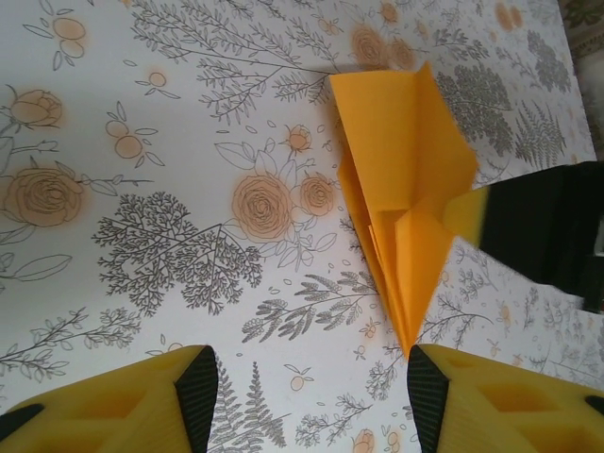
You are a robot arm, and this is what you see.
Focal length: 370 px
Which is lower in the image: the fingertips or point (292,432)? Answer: point (292,432)
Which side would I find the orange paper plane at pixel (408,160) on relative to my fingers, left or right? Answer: right
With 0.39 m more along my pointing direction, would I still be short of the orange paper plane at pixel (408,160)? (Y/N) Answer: N
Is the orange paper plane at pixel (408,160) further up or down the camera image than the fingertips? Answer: up
